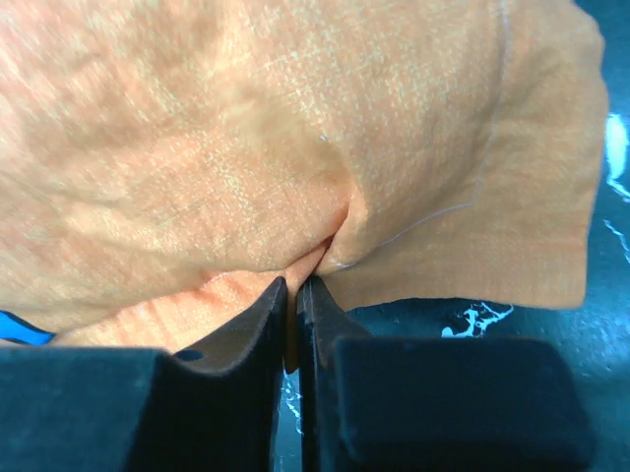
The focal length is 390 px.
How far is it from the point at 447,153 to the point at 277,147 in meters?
0.048

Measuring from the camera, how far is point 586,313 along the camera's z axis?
15.0 centimetres

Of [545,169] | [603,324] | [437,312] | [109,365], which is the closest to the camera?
[109,365]

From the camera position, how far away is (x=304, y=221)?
117 mm

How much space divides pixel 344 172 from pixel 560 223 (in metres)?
0.077

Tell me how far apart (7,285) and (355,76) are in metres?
0.138

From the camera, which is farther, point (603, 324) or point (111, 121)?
point (603, 324)

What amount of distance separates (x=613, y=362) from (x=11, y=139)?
0.218 meters

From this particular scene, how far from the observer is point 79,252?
13.1cm

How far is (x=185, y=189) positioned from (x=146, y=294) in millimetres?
51

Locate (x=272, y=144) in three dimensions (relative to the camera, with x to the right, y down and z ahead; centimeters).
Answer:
(-1.2, -2.7, 10.9)

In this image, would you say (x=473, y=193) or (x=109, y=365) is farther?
(x=473, y=193)

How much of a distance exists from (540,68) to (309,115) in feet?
0.216

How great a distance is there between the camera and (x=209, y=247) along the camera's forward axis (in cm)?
12.4

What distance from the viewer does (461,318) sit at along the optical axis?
175mm

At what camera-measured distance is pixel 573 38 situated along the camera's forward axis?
10.5 cm

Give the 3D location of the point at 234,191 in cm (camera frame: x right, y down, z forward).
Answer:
(-2.4, -1.5, 11.7)

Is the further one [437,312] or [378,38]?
[437,312]

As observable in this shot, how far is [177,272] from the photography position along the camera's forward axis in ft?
0.446

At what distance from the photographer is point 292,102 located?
0.323 feet

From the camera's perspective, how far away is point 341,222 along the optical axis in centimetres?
11.9

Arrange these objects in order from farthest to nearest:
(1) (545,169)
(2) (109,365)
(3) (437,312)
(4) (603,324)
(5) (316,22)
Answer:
1. (3) (437,312)
2. (4) (603,324)
3. (1) (545,169)
4. (5) (316,22)
5. (2) (109,365)

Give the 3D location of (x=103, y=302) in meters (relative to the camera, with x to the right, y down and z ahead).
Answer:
(-0.080, 0.024, 0.145)
